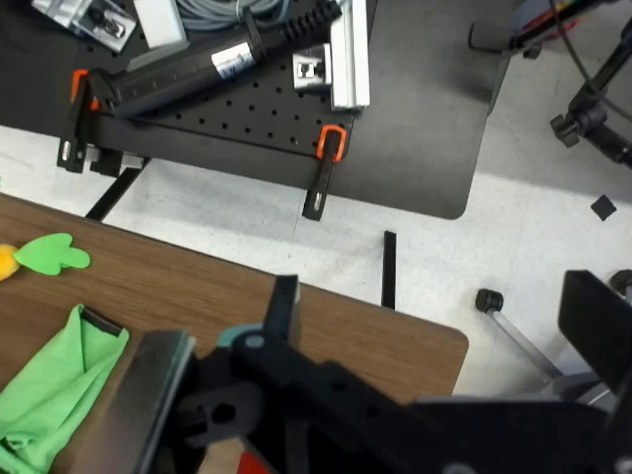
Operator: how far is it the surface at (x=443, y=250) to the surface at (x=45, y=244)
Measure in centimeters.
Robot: Looks like 97 cm.
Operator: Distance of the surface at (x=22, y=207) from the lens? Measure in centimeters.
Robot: That's 58 cm.
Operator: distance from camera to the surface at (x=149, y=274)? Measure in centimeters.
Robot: That's 59 cm.
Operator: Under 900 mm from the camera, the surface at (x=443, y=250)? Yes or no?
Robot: no
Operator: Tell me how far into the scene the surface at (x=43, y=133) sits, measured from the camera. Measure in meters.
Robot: Somewhere near 0.57 m.
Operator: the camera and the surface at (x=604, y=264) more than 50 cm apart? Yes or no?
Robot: yes
